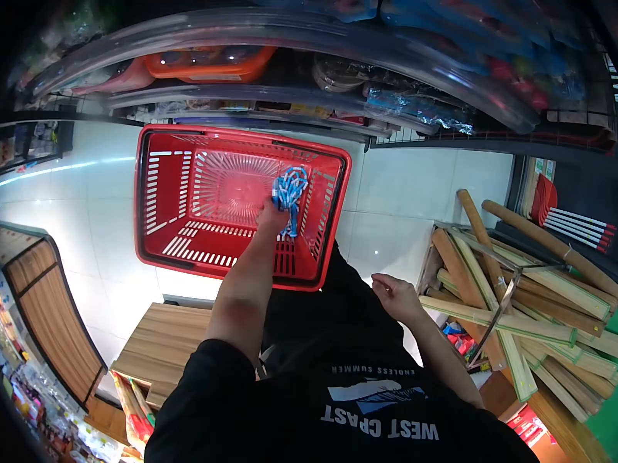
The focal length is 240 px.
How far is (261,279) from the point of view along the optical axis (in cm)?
40.8

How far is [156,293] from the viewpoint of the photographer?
4.008ft

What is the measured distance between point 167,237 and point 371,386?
0.568 metres

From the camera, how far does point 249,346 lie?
0.904 ft

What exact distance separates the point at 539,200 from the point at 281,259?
1.643 m

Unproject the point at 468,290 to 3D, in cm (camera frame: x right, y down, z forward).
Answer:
(79.8, 30.3, 97.9)

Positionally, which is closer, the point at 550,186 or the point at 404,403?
the point at 404,403

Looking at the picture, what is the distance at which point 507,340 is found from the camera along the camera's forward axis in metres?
0.727

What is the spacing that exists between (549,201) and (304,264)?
165.8cm

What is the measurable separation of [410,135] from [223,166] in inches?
22.87

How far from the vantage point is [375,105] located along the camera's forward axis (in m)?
0.383

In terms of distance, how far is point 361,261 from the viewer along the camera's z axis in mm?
1386

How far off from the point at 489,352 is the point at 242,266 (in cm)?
115.7

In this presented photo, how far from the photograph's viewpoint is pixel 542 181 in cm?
96.7

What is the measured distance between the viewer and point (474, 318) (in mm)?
889

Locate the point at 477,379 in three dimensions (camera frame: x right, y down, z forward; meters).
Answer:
(1.371, 1.254, 1.316)

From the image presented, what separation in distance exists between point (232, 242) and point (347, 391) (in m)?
0.503

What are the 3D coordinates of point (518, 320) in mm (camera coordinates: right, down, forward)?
(996, 434, 748)

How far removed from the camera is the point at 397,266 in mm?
1400
